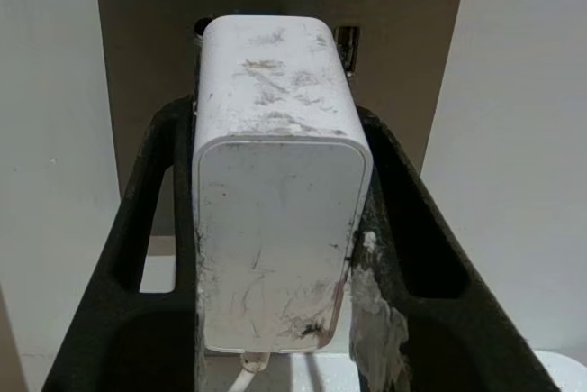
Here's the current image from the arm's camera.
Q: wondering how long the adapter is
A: 7.0 cm
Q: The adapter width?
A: 3.0 cm
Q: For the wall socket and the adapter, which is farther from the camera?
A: the wall socket
